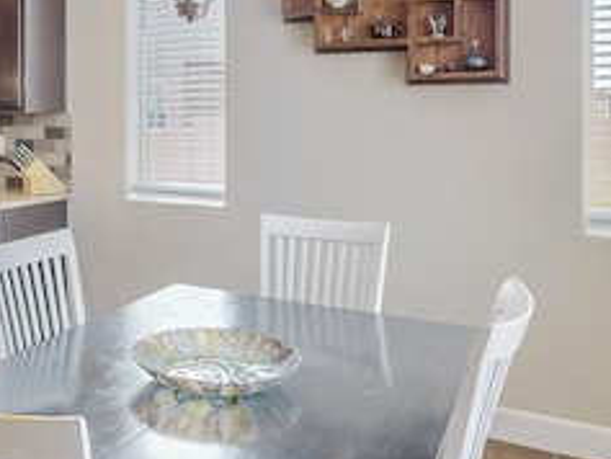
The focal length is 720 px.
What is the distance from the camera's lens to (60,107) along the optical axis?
390 cm

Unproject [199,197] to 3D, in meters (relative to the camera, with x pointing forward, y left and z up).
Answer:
(3.76, 0.56, 0.17)

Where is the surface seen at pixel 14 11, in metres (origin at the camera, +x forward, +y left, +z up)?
(3.57, 1.57, 1.17)

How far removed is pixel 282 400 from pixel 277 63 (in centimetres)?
215

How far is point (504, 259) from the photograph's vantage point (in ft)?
10.7

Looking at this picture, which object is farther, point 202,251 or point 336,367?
point 202,251

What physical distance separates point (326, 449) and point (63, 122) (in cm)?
306

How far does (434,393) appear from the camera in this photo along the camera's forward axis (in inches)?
69.0

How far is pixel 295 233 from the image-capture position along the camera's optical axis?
2.56 metres

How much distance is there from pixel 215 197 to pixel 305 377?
81.4 inches

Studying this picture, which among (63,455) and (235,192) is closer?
(63,455)

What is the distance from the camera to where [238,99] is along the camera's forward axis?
3552mm

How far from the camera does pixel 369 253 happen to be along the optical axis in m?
2.49

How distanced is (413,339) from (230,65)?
191cm

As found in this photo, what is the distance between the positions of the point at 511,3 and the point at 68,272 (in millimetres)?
2070

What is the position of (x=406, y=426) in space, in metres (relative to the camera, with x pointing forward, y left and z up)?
(1.57, -0.17, -0.37)

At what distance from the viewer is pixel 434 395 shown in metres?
1.74

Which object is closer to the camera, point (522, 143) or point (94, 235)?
point (522, 143)

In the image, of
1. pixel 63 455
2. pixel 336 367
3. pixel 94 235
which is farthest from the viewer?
pixel 94 235

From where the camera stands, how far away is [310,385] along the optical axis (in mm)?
1735

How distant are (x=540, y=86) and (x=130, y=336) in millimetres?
2006

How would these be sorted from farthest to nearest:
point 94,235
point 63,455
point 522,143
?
1. point 94,235
2. point 522,143
3. point 63,455

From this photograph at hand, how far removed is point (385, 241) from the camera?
2438mm
